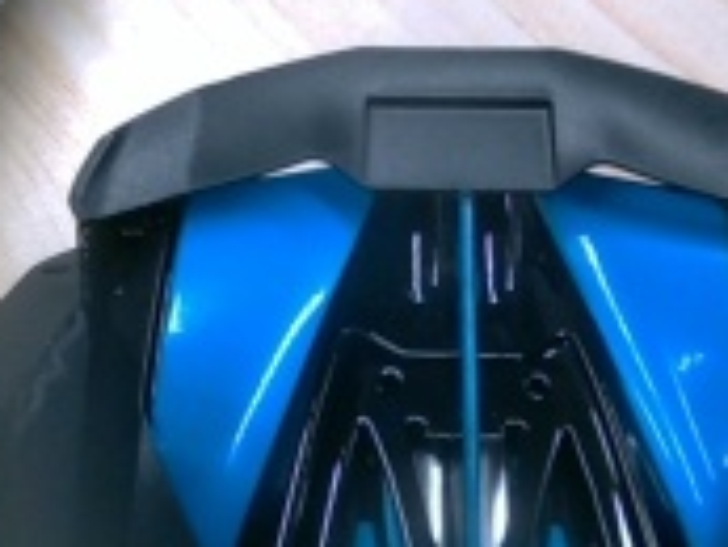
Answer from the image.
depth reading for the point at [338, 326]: 0.070 m
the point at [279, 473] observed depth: 0.067 m
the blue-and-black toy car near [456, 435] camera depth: 0.067 m
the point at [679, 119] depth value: 0.073 m
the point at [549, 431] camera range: 0.067 m
